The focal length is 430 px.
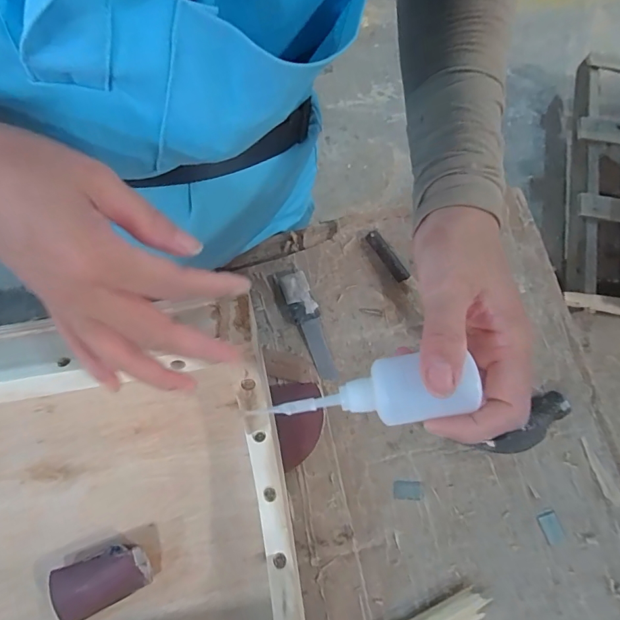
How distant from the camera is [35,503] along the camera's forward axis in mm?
350

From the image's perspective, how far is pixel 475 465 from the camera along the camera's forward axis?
387 millimetres

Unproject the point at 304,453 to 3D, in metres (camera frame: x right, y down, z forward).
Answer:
(-0.005, 0.126, 0.370)

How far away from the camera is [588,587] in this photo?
0.361m

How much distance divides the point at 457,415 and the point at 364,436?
0.192 m

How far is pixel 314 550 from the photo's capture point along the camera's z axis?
1.193ft

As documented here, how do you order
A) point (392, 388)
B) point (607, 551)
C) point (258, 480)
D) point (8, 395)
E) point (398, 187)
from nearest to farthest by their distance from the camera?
1. point (392, 388)
2. point (8, 395)
3. point (258, 480)
4. point (607, 551)
5. point (398, 187)

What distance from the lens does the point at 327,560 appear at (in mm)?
362

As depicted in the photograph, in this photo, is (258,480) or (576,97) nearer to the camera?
(258,480)

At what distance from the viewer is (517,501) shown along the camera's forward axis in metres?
0.380

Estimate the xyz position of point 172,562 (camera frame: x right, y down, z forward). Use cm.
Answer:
(-11.6, 21.2, 35.0)

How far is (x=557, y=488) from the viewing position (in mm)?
381

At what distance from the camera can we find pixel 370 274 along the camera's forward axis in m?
0.429

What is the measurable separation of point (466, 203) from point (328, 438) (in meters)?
0.242

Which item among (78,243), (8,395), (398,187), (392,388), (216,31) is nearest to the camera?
(216,31)

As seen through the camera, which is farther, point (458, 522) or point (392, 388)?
point (458, 522)

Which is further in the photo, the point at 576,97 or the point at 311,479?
the point at 576,97

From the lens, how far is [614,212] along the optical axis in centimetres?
123.0

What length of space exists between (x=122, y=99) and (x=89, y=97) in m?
0.016

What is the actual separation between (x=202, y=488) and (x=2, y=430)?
0.168m

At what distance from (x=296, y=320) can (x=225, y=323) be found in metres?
0.136

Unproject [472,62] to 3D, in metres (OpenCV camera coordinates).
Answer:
(0.096, -0.146, 0.261)

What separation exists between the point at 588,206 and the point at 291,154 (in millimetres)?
1191
